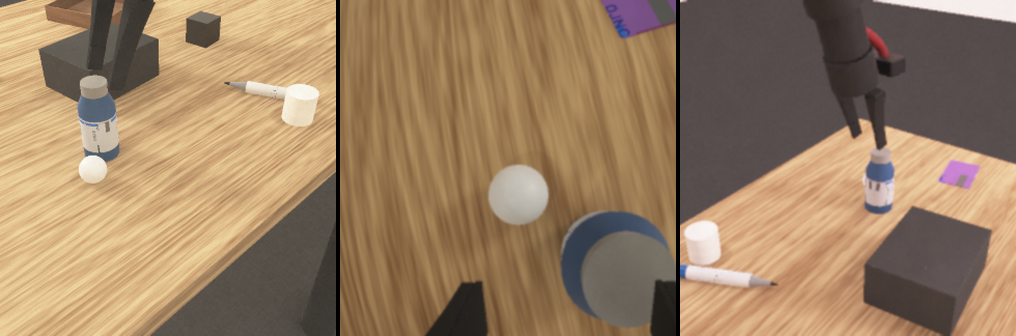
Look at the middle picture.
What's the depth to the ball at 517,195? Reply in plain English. 177 mm from the camera.
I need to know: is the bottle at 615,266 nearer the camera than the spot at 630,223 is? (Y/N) Y
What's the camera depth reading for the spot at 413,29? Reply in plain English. It's 233 mm away.
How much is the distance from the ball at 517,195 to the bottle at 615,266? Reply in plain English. It's about 80 mm.
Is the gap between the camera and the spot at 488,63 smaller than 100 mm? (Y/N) N
